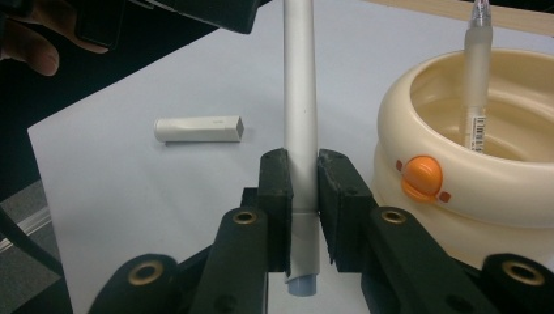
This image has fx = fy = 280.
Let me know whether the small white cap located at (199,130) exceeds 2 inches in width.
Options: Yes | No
No
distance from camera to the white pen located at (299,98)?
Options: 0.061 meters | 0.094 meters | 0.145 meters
0.094 meters
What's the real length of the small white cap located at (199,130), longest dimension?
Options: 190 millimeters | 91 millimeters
91 millimeters
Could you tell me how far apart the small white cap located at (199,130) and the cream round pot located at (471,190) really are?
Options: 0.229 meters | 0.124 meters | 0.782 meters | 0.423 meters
0.229 meters
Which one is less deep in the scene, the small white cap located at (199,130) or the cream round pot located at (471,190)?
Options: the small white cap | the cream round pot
the cream round pot
